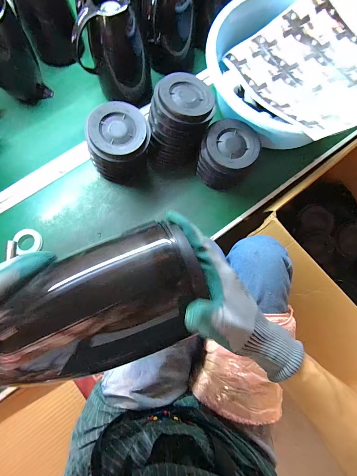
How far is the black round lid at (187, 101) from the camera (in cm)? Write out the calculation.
Edges: (151, 101), (215, 101)
Real size ≈ 12.5 cm
Size in pixels = 215 − 151 = 64 px
Focal length ≈ 250 px
Depth = focal length × real size ÷ size in pixels = 250 × 12.5 ÷ 64 = 48.8 cm
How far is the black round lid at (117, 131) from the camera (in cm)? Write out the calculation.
Edges: (84, 131), (150, 131)
Real size ≈ 12.7 cm
Size in pixels = 150 − 84 = 66 px
Depth = focal length × real size ÷ size in pixels = 250 × 12.7 ÷ 66 = 48.1 cm
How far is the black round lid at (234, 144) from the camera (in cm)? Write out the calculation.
Edges: (201, 146), (261, 145)
Real size ≈ 12.0 cm
Size in pixels = √((261 − 201)² + (146 − 145)²) = 60 px
Depth = focal length × real size ÷ size in pixels = 250 × 12.0 ÷ 60 = 50.0 cm
